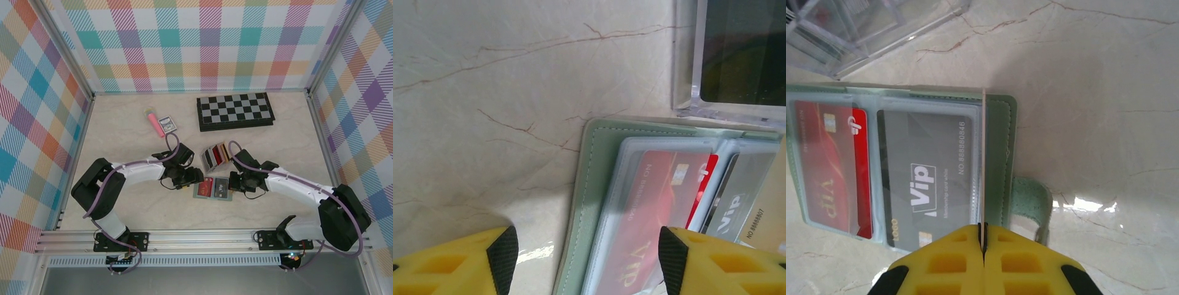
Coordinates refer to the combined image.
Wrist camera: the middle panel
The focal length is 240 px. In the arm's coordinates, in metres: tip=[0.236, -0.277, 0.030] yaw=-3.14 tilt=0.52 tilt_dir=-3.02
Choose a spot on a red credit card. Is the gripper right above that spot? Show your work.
Red credit card: at (657, 209)
Going straight down, the gripper lands at: (574, 222)
Gap right in the image ~ 0.040 m
Gap up in the image ~ -0.002 m
Image right, in the arm's axes = (cos(yaw), sin(yaw)) = (cos(-3.14), sin(-3.14)) = (-1.000, -0.002)
Image up, in the arm's axes = (-sin(yaw), cos(yaw)) = (0.002, -1.000)
Move = gap right * image right + gap up * image up = 0.040 * (-1.000, -0.002) + (-0.002) * (0.002, -1.000) = (-0.040, 0.002) m
Target = tip + move = (0.236, -0.277) + (-0.040, 0.002) = (0.196, -0.275) m
Distance to move = sqrt((-0.040)**2 + 0.002**2) = 0.040 m
Lined up (within 0.02 m)? 0.040 >= 0.02, so no
